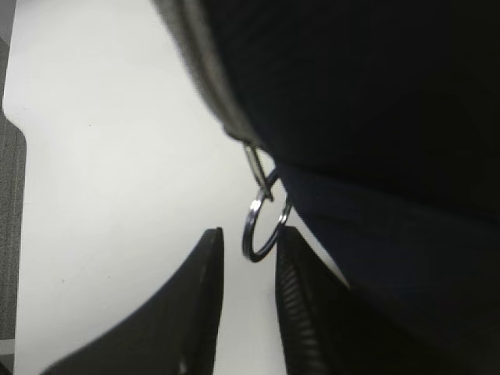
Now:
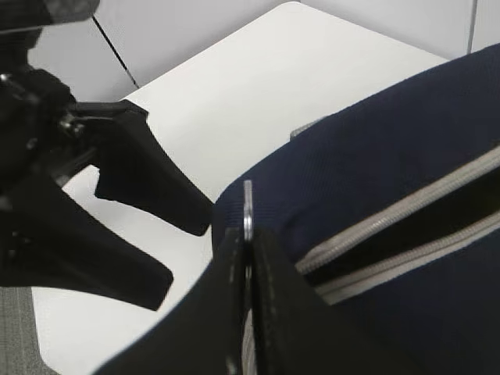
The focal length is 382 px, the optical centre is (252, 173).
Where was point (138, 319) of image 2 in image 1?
[133, 77]
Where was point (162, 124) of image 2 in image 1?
out of view
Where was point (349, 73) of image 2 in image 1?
out of view
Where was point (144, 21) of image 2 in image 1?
out of view
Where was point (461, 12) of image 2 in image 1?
out of view
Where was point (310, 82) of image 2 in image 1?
out of view
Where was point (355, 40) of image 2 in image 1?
out of view
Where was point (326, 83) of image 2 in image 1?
out of view
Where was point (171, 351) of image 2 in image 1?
on the gripper
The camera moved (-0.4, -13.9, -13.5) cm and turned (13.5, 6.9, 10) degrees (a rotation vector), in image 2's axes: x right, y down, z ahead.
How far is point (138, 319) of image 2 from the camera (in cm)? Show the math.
Match in image 1: (133, 77)
Lens distortion: small
Without the rotation = (133, 77) rotated by (-13.5, -6.9, -10) degrees = (76, 193)
Disparity in y = 193 − 319 = -126 px
Pixels from centre = 193 − 173 = 20 px
Depth = (focal length × move down − pixels from centre × move ahead) / disparity = (382 × (-13.9) − 20 × (-13.5)) / (-126) = (-5309.8 − (-270)) / (-126) = -5039.8 / (-126) = 40.0 cm
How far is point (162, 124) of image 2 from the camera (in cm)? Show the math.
Match in image 1: out of view, so can't triangulate
Depth by eye ≈ 65.5 cm
